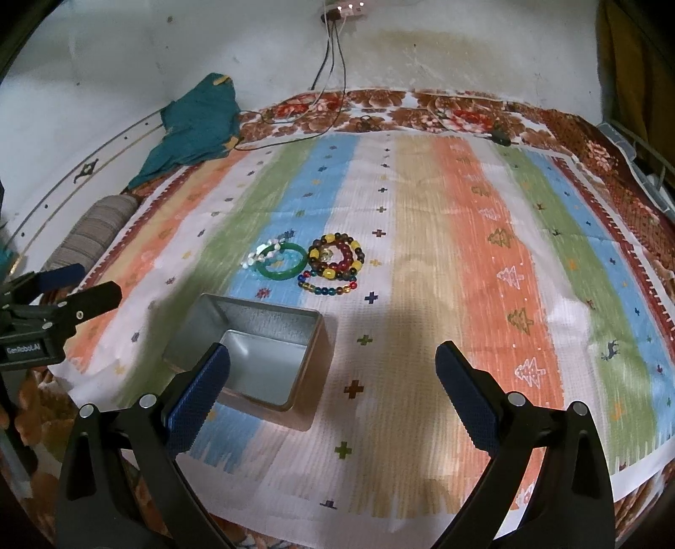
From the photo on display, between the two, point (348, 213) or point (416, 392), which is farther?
point (348, 213)

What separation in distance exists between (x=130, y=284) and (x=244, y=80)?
101.4 centimetres

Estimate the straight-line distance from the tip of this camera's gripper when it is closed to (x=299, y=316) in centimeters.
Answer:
11.4

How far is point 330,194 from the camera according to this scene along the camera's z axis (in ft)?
1.552

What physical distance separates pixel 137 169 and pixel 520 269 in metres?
1.372

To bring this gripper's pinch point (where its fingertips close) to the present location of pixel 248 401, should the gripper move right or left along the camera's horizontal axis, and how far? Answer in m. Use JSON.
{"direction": "left", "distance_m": 0.070}

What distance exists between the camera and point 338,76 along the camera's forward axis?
2.689ft

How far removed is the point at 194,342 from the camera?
0.803 feet

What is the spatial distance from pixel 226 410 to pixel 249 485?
0.289 ft

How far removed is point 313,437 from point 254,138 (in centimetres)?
93.1

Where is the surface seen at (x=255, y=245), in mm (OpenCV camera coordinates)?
(-132, -49, 407)

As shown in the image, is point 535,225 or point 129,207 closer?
point 535,225

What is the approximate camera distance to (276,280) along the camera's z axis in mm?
351

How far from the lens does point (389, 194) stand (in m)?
0.445

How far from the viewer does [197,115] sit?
824 mm

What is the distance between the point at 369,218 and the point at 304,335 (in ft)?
0.750

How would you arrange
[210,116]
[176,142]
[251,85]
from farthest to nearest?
[251,85] > [210,116] > [176,142]

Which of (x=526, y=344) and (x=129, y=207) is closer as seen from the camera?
(x=526, y=344)

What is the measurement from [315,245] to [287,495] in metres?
0.318

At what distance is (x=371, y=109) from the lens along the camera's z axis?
793mm

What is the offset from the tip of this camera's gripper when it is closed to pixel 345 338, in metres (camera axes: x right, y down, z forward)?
(0.009, 0.030, 0.146)

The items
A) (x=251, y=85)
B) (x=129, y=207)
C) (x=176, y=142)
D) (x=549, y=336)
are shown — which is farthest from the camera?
(x=251, y=85)

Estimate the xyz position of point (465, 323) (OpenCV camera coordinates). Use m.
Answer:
(0.145, 0.054, 0.265)

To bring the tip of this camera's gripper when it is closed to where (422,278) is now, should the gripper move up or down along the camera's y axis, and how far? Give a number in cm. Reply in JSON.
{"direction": "up", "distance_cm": 3.4}

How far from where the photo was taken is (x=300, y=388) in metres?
0.179

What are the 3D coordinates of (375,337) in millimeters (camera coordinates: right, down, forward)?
(41, 65, 270)

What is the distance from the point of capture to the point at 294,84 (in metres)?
0.867
